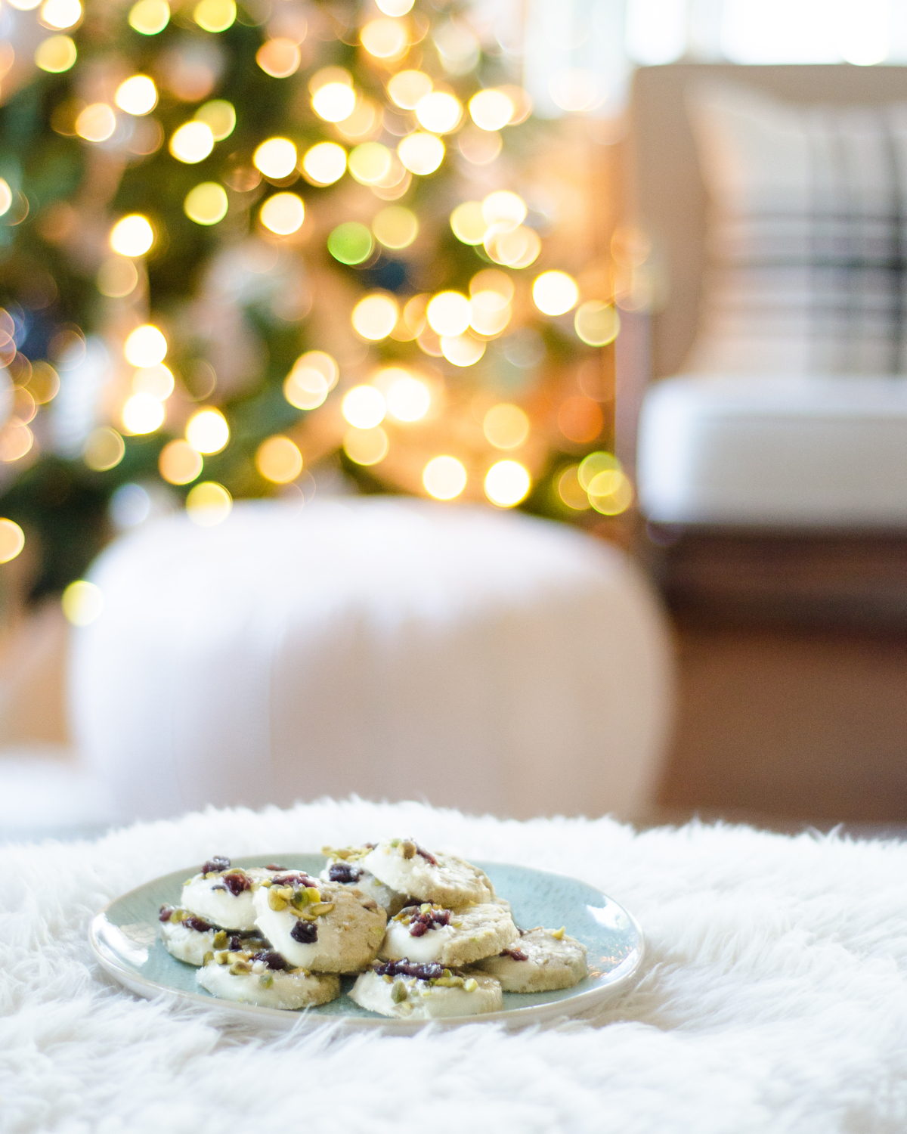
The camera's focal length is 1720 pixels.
the plate of cookies @ [369, 938] depth from viewpoint (inches) = 27.6
the plate of cookies @ [369, 938] major axis length (inches) = 8.9
length of the iced cookie @ [425, 991] (inches) = 2.3
